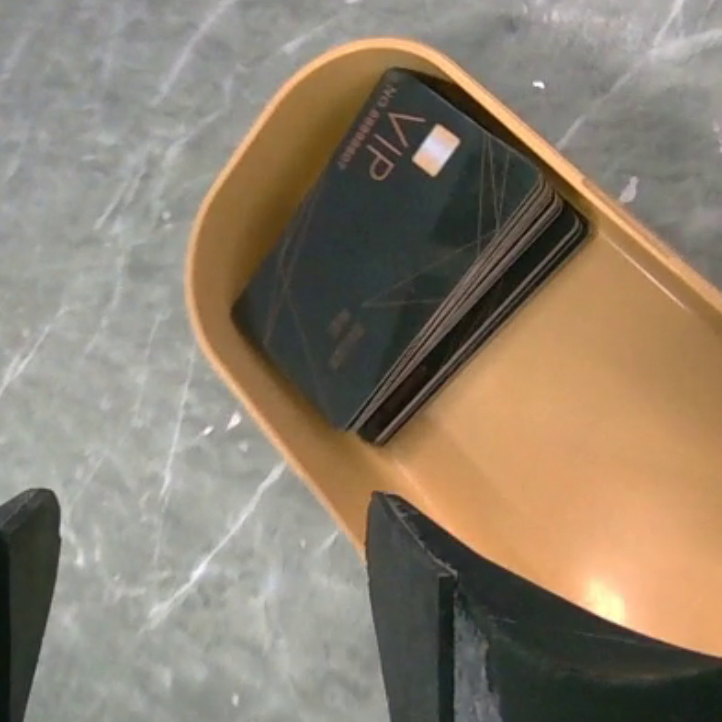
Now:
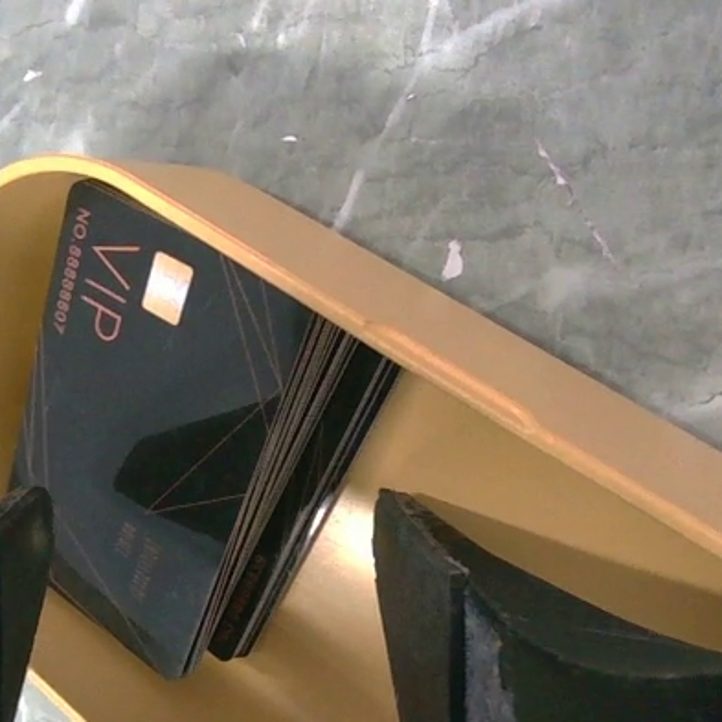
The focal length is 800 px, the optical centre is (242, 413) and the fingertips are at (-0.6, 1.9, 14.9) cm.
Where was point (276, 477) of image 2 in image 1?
[466, 298]
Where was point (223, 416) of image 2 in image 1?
[447, 242]
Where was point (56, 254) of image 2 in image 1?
[357, 115]
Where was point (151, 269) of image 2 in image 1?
[428, 135]
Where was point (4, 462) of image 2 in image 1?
[255, 261]
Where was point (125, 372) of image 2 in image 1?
[382, 203]
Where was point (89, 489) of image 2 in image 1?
[322, 282]
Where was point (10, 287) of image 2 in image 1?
[308, 134]
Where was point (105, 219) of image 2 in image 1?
[405, 96]
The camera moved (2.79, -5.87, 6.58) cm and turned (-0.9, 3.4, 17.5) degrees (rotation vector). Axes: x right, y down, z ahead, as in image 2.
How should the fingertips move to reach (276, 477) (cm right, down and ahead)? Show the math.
In image 1: (466, 298)
Lens distortion: small
With the camera's turn undone = (466, 298) rotated by (0.9, -3.4, -17.5) degrees = (371, 233)
Parallax in y = 233 - 477 = -244 px
Pixels from centre = 233 - 413 = -180 px
Depth = (focal length * move down - pixels from centre * move ahead) / parallax = (800 * (-5.87) - (-180) * 6.58) / (-244) = (-4696 - (-1184.4)) / (-244) = -3511.6 / (-244) = 14.4 cm
Right of the camera = (x - centre x) * depth / focal length = (276 - 242) * 14.4 / 800 = 0.6 cm
Down from the camera = (y - centre y) * depth / focal length = (477 - 413) * 14.4 / 800 = 1.2 cm
Offset = (right, down, depth) - fingertips = (0.6, 1.2, 14.4) - (-0.6, 1.9, 14.9) = (1.2, -0.7, -0.5) cm
Would the fingertips close on that exact spot? yes
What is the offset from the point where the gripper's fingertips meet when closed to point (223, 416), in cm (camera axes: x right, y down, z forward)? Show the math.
In image 1: (447, 242)
Lens distortion: small
With the camera's turn undone = (447, 242) rotated by (0.9, -3.4, -17.5) degrees = (337, 185)
Parallax in y = 185 - 416 = -231 px
Pixels from centre = 185 - 413 = -228 px
Depth = (focal length * move down - pixels from centre * move ahead) / parallax = (800 * (-5.87) - (-228) * 6.58) / (-231) = (-4696 - (-1500.24)) / (-231) = -3195.76 / (-231) = 13.8 cm
Right of the camera = (x - centre x) * depth / focal length = (223 - 242) * 13.8 / 800 = -0.3 cm
Down from the camera = (y - centre y) * depth / focal length = (416 - 413) * 13.8 / 800 = 0.1 cm
Offset = (right, down, depth) - fingertips = (-0.3, 0.1, 13.8) - (-0.6, 1.9, 14.9) = (0.3, -1.8, -1.1) cm
Would the fingertips close on that exact spot? no
